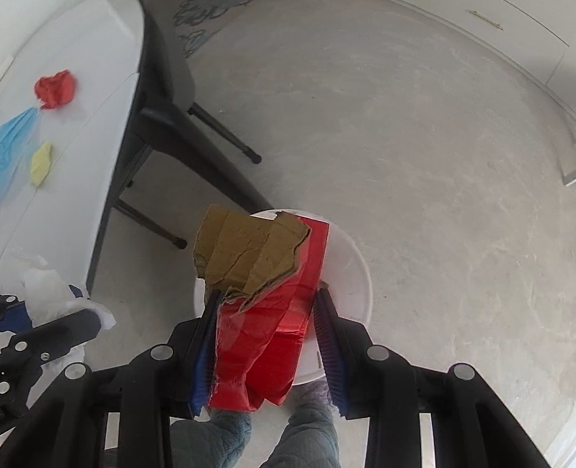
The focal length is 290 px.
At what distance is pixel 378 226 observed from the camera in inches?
35.95

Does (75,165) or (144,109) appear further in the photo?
(144,109)

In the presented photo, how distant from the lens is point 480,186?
2.886 ft

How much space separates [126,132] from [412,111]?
105.8 centimetres

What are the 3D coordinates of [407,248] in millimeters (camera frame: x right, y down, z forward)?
(379, 48, 878)

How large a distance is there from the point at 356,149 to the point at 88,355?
1379 mm

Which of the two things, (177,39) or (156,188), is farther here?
(156,188)

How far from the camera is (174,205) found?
1.062 meters

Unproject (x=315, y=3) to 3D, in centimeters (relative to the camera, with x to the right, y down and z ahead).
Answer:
(17.9, -127.6, 126.1)

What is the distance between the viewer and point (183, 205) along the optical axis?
1.056 meters

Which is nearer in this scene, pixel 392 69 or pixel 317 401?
pixel 317 401

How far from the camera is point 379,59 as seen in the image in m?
1.086

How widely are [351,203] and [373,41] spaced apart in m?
0.838

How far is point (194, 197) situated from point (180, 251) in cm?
21.1

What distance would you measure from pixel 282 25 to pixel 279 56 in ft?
0.889

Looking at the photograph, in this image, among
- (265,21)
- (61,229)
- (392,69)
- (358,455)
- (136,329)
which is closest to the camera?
(61,229)

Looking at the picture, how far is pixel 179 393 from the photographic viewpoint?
0.064 m

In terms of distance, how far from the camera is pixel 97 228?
0.217m

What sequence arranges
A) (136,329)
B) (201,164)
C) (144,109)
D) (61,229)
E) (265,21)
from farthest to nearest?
1. (265,21)
2. (136,329)
3. (201,164)
4. (144,109)
5. (61,229)

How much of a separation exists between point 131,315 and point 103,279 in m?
0.221

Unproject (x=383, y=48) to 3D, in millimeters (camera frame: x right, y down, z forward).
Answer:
(454, -841, 1101)

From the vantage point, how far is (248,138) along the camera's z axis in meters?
1.082

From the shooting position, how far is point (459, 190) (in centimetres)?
89.1
